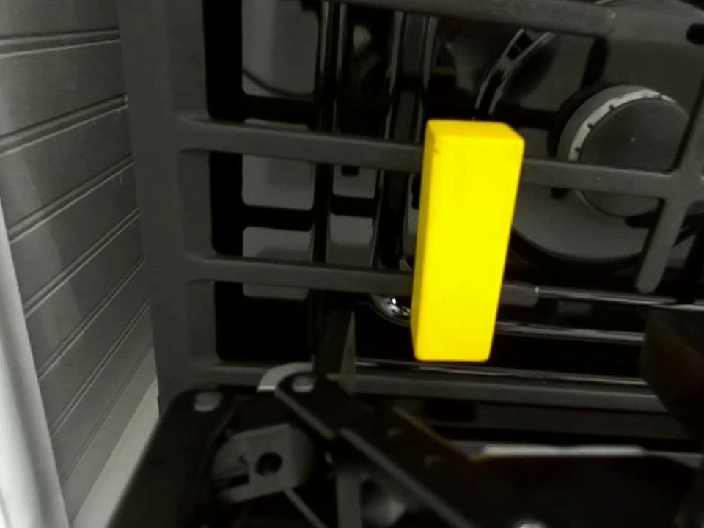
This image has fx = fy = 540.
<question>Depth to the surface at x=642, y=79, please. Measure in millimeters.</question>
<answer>223 mm.</answer>
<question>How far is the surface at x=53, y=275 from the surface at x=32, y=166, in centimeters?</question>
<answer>6.3 cm.</answer>
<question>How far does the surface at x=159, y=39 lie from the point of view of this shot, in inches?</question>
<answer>6.6 in.</answer>
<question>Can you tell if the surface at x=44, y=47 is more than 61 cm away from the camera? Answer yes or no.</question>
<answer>No.</answer>
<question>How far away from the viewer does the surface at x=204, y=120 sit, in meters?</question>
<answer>0.179 m.</answer>
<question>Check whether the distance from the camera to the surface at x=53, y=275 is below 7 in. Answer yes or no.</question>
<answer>No.</answer>
